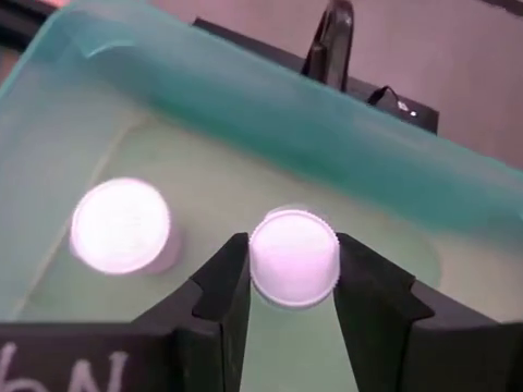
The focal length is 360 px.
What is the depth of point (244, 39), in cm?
18.8
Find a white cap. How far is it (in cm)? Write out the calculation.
Pixel: (294, 243)
Endpoints: (294, 209), (294, 307)
Span in pixels = 307 - 209 = 98 px
Actual span ≈ 2.6 cm
Distance from the camera = focal length · actual span / span in pixels = 360 · 2.6 / 98 = 9.6 cm
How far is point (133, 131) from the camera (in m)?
0.166
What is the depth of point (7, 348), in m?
0.035
